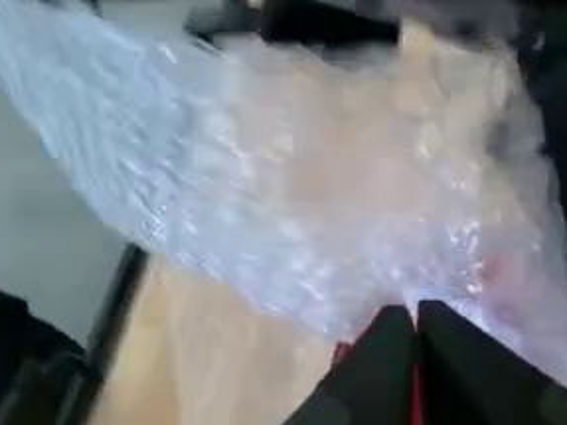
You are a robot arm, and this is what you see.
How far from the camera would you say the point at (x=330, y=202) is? 15.5 cm
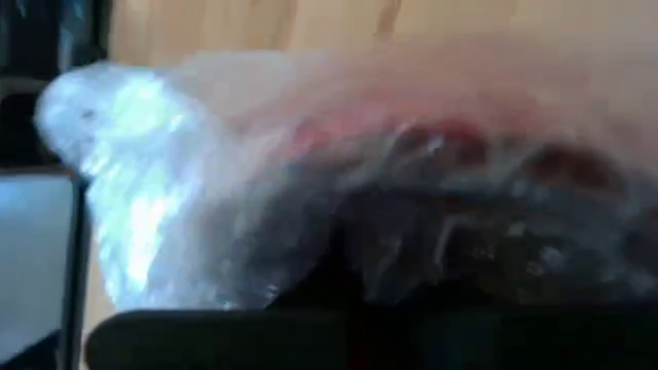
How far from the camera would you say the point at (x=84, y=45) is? 16.9 cm
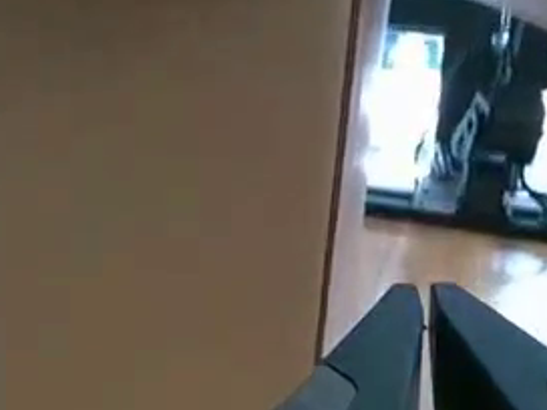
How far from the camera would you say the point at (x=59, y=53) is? 20.0 cm
